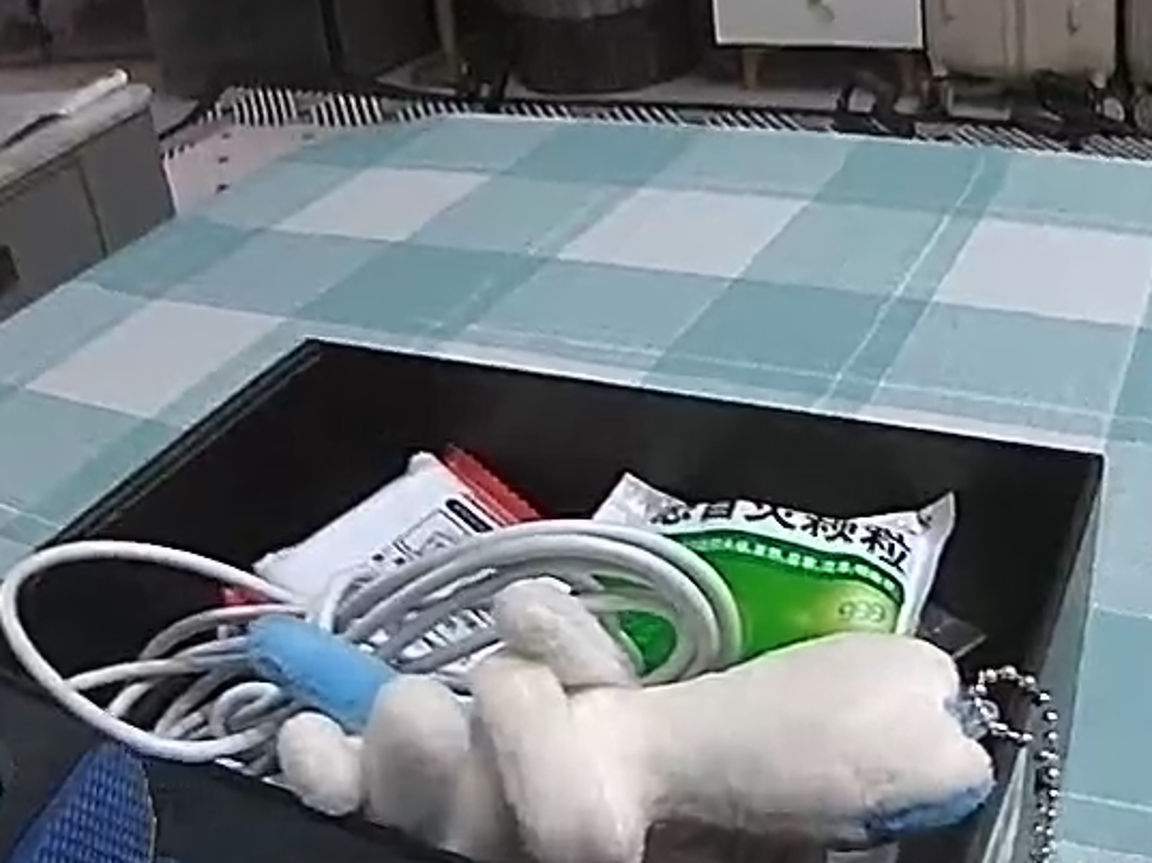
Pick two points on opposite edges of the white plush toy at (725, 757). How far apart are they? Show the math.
True size: about 7.6 cm
Edges: (375, 705), (986, 797)
Size in pixels = sqrt((986 - 375)^2 + (797 - 705)^2) = 618 px
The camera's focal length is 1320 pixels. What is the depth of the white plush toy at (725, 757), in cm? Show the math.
Depth = focal length * true size / size in pixels = 1320 * 7.6 / 618 = 16.2 cm
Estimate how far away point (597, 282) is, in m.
0.477
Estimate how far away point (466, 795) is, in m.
0.157
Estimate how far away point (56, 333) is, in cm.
48.1
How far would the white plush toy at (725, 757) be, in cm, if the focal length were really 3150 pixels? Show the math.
Depth = focal length * true size / size in pixels = 3150 * 7.6 / 618 = 38.7 cm
